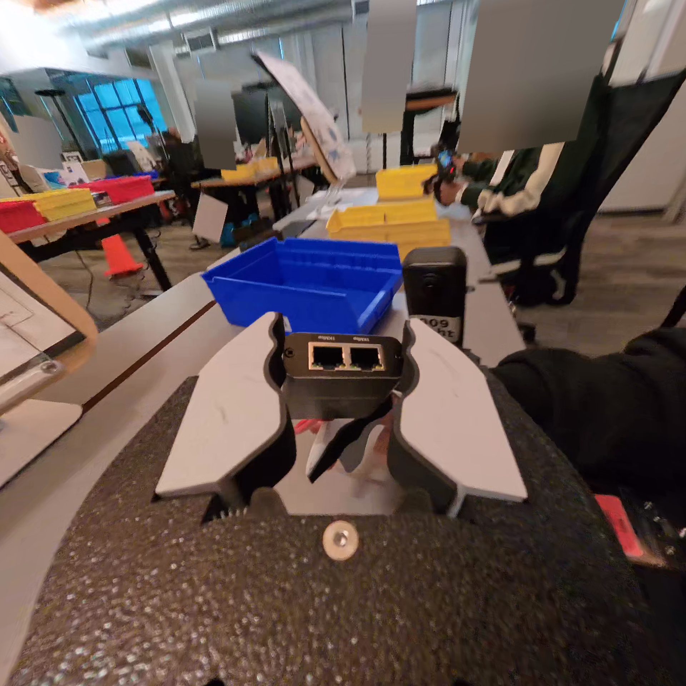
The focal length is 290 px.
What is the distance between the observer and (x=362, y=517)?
52 millimetres

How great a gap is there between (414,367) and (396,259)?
47.2 centimetres

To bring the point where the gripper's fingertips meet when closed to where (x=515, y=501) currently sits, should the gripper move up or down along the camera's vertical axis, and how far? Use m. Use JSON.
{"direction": "down", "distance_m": 0.043}

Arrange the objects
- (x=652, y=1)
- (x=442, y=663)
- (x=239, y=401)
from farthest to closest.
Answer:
(x=652, y=1), (x=239, y=401), (x=442, y=663)

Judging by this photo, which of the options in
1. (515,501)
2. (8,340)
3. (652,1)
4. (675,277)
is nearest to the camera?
(515,501)

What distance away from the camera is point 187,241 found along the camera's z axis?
149.11 inches

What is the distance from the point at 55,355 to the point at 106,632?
1.310ft

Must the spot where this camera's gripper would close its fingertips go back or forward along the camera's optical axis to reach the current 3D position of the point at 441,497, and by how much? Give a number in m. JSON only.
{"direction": "back", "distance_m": 0.078}

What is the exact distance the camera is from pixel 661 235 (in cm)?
257.2

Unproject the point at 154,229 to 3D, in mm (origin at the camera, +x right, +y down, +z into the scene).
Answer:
(-2948, -1780, 4502)

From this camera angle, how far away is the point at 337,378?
4.63 inches

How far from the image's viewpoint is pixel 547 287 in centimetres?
106.1

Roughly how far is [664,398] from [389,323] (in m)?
0.331

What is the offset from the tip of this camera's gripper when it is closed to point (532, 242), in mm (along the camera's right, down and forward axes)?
(614, -316, 788)

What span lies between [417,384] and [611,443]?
0.285 meters

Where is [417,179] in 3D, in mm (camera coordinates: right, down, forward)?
(343, -759, 1333)

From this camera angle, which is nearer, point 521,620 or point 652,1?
point 521,620

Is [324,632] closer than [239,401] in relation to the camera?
Yes

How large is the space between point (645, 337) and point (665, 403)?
89mm

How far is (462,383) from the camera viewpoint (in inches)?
3.46

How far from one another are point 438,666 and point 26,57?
7810 millimetres

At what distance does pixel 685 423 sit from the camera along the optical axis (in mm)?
250

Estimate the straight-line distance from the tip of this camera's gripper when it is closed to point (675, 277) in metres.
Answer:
2.954

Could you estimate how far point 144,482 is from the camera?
6.1 centimetres

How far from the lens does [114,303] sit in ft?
7.890

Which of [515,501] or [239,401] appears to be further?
[239,401]

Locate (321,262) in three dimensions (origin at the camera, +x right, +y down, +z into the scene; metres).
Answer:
(-0.047, -0.171, 0.609)
